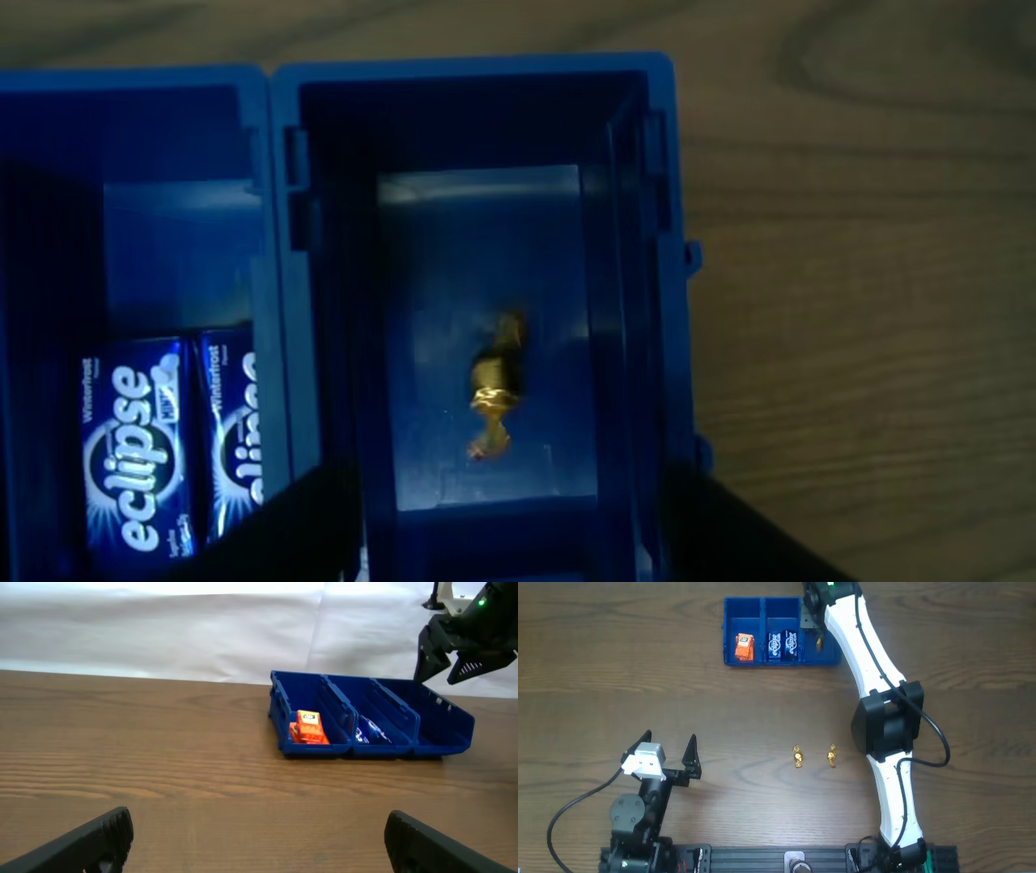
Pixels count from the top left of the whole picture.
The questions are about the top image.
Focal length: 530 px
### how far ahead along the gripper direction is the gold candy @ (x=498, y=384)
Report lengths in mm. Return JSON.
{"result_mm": 84}

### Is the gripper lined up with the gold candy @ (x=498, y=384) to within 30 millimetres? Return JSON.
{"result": false}

